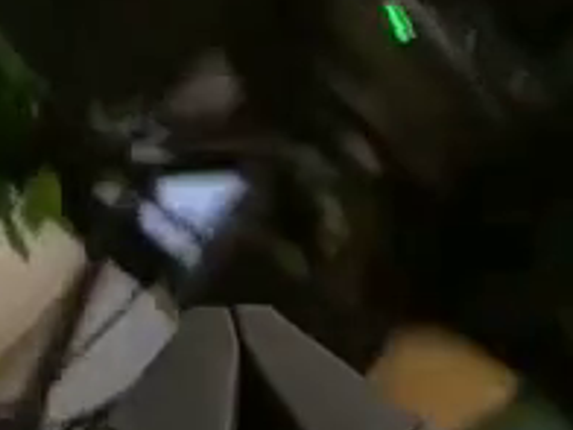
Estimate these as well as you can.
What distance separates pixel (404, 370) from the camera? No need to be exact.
67 centimeters

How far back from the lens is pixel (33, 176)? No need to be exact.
56 centimeters

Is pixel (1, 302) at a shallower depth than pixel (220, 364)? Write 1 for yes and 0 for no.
0

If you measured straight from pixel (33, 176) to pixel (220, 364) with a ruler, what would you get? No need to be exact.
49 centimeters

